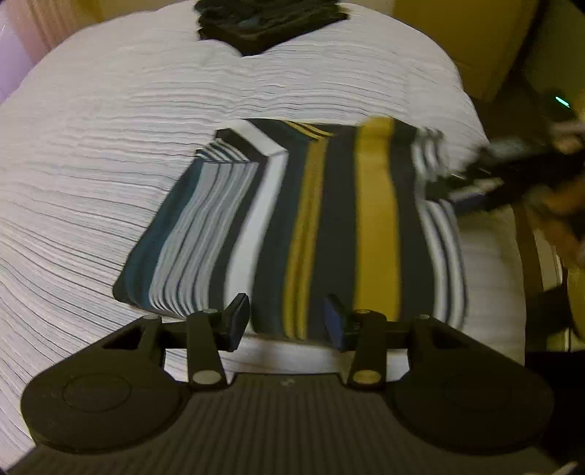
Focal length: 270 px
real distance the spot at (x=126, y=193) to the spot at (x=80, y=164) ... 0.132 m.
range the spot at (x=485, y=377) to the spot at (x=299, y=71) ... 0.458 m.
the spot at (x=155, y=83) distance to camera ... 0.383 m.
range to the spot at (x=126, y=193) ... 0.270 m.
